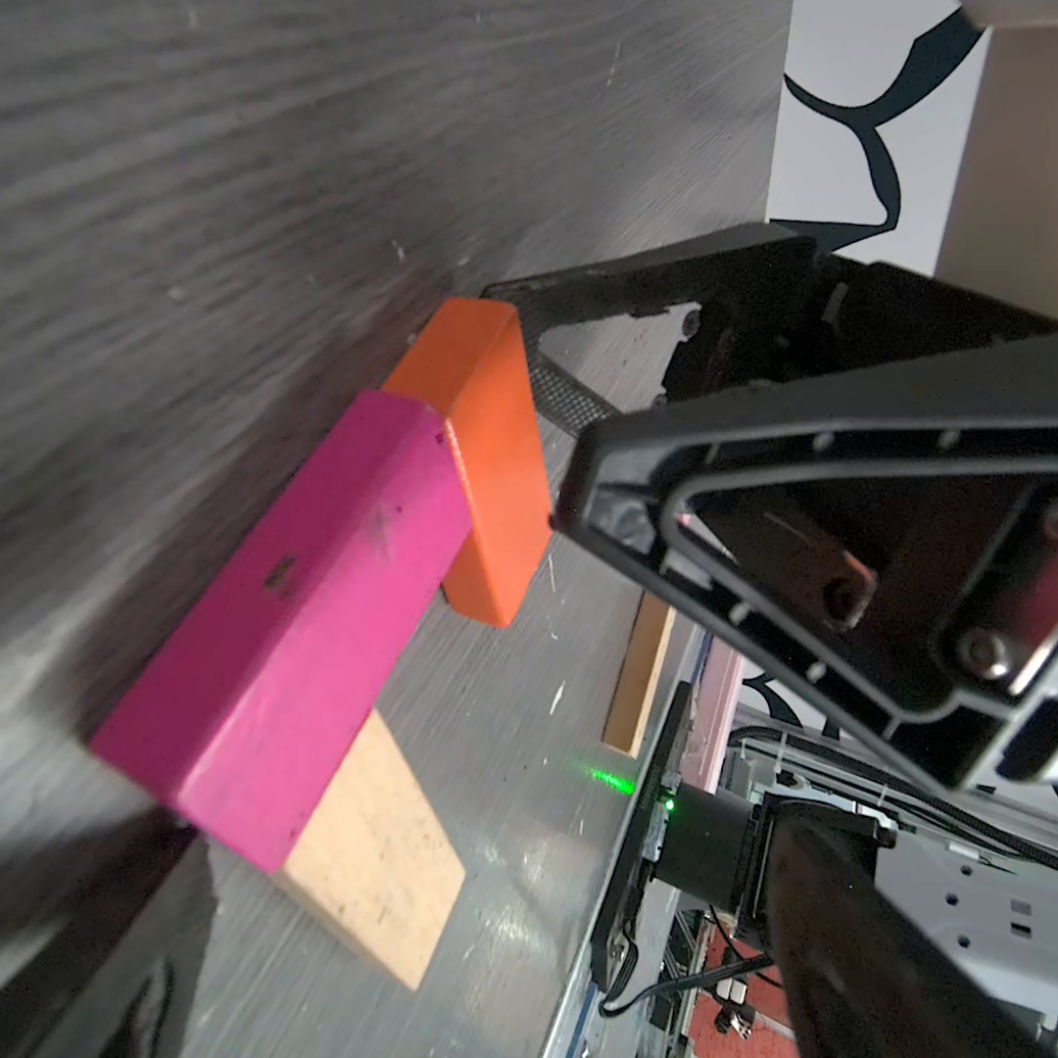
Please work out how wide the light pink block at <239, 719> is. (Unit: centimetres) roughly 3 cm
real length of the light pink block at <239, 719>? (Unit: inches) 2 in.
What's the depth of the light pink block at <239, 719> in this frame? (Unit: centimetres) I'd estimate 8 cm.
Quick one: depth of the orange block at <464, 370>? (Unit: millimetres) About 111 mm.
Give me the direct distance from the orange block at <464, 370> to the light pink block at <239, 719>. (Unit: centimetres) My estimate is 6 cm.
